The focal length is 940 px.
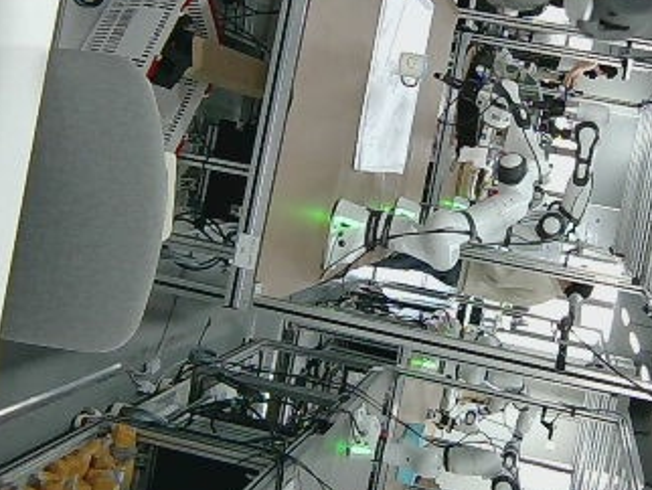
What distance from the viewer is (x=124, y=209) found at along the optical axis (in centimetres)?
120.6

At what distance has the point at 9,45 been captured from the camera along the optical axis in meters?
1.053

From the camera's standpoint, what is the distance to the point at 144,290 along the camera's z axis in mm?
1233

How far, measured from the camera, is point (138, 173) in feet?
3.920

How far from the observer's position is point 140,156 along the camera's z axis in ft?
3.906

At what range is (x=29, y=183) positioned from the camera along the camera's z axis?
120.3 centimetres

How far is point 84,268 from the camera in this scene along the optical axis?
4.030 ft
